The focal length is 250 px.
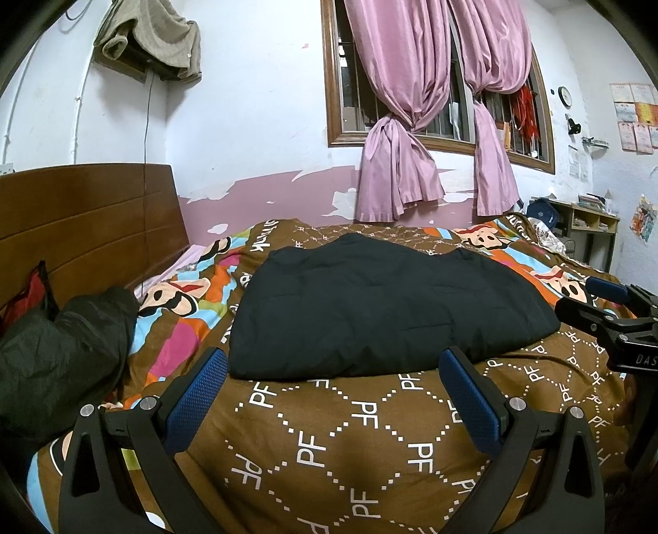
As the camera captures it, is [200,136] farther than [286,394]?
Yes

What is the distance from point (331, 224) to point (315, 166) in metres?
0.317

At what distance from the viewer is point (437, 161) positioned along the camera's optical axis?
119.9cm

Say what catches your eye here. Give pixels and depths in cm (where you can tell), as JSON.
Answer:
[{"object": "shelf", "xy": [592, 222]}, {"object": "black padded garment", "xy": [383, 304], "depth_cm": 28.4}, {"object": "wooden headboard", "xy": [91, 222]}, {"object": "brown patterned bed cover", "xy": [350, 444], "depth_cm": 18.6}]

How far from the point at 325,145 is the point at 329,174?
6.14 inches

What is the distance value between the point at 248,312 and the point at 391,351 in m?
0.165

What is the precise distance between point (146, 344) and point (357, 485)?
0.439 metres

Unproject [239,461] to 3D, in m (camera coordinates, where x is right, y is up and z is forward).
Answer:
(-0.075, -0.154, 0.157)

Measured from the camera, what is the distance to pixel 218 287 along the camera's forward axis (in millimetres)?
661

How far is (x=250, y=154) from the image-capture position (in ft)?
3.672

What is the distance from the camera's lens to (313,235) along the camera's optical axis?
96.0cm

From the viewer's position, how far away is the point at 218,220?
1217mm

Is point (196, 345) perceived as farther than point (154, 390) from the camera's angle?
Yes

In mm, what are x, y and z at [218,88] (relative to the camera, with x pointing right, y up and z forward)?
(-589, 990, 952)

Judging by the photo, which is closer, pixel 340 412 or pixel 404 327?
pixel 340 412

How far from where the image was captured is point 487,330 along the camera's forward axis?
0.280 metres

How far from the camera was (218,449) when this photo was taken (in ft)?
0.532

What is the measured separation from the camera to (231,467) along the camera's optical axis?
0.494 feet
